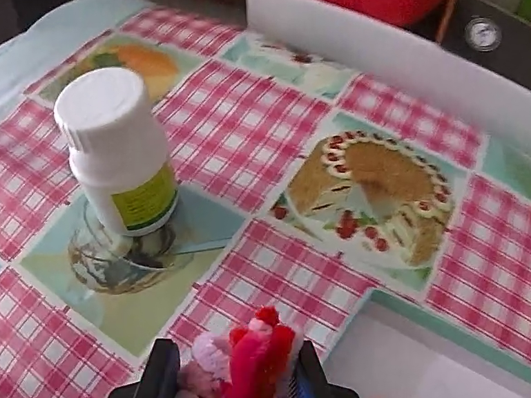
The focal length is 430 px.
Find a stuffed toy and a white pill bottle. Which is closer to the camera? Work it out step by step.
Stuffed toy: at (234, 381), depth ≈ 9.8 cm
White pill bottle: at (115, 137), depth ≈ 20.0 cm
Depths: 9.8 < 20.0
Closer: stuffed toy
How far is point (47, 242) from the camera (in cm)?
27.8
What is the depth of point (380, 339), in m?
0.23
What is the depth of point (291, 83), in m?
0.34
